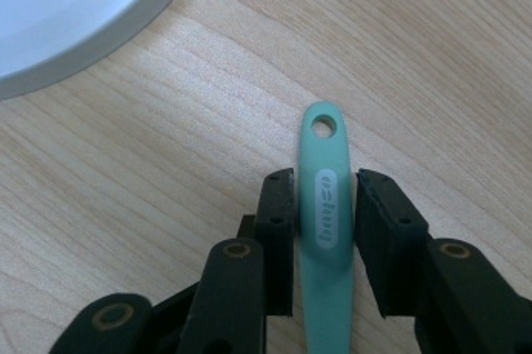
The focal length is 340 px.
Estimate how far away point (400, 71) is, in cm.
11.6
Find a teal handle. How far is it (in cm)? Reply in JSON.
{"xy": [323, 163], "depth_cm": 9.1}
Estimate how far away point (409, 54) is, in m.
0.117
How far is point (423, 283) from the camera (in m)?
0.070
